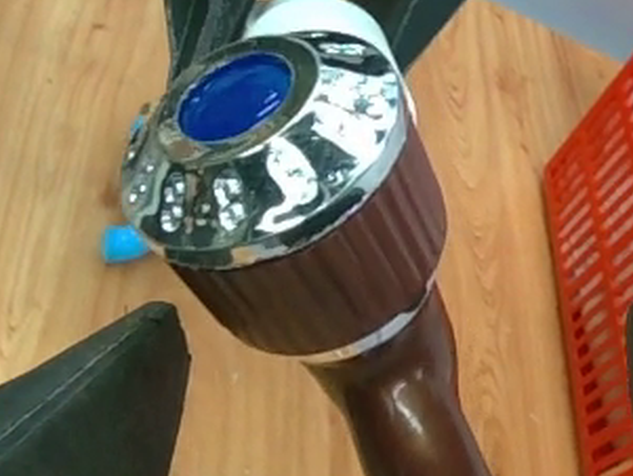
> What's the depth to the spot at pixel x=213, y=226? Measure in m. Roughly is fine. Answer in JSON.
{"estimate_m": 0.11}
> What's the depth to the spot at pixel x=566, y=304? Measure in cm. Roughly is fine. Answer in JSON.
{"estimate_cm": 64}
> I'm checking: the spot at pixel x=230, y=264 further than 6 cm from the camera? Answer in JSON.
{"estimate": true}
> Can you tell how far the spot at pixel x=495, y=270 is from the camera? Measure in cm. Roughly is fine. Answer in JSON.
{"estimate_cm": 64}
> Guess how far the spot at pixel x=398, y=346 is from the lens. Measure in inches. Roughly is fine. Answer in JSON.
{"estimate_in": 5}
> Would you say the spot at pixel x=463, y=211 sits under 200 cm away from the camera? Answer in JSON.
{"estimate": true}
